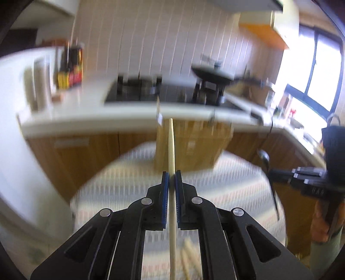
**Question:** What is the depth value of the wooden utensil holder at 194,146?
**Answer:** approximately 31 centimeters

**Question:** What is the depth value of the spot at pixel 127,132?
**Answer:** approximately 40 centimeters

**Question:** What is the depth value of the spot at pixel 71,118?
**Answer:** approximately 30 centimeters

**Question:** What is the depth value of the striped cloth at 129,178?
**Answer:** approximately 33 centimeters

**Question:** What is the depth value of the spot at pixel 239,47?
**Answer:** approximately 84 centimeters

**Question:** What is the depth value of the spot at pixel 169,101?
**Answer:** approximately 52 centimeters

